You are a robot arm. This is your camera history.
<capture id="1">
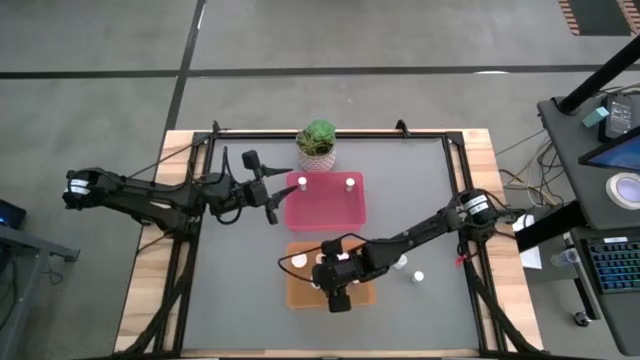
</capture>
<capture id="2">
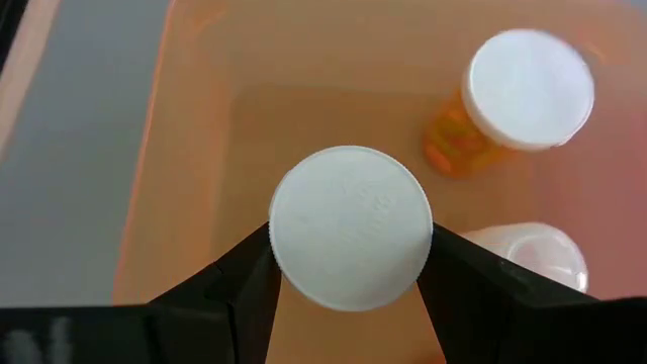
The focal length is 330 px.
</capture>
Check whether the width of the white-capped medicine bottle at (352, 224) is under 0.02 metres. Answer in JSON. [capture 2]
{"value": false}
